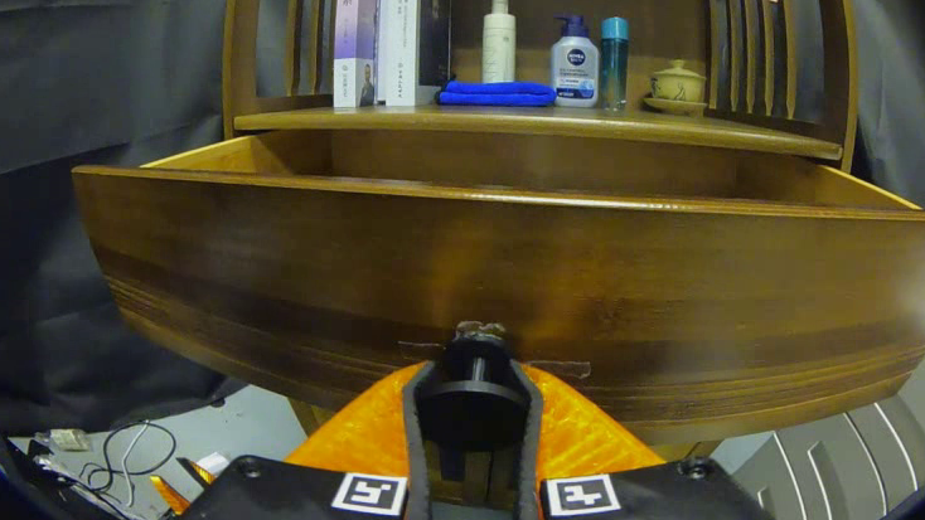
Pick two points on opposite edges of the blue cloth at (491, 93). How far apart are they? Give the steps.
Actual size ≈ 13.3 cm
Edge pixels: (440, 93), (555, 94)
Size in pixels = √((555 − 440)² + (94 − 93)²) = 115 px
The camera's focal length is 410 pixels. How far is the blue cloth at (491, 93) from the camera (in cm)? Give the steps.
Distance = focal length × actual size ÷ size in pixels = 410 × 13.3 ÷ 115 = 47.4 cm
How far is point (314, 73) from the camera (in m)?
0.448
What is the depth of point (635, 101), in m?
0.582
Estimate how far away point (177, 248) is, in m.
0.164
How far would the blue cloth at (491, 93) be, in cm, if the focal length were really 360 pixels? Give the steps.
Distance = focal length × actual size ÷ size in pixels = 360 × 13.3 ÷ 115 = 41.6 cm
